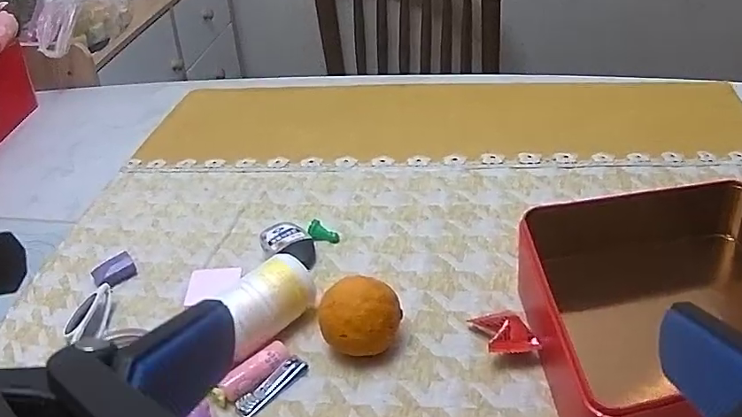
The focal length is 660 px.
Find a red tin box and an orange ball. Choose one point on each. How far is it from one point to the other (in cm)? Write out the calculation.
Red tin box: pixel (604, 266), depth ≈ 47.8 cm
Orange ball: pixel (358, 314), depth ≈ 40.1 cm
Offset across the image ≈ 17.3 cm
Depth offset = 47.8 − 40.1 = 7.7 cm
Straight-line distance = √(offset across the image² + depth offset²) = √(17.3² + 7.7²) = 18.9 cm
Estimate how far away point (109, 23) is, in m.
0.946
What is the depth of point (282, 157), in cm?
65.3
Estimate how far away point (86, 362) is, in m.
0.079
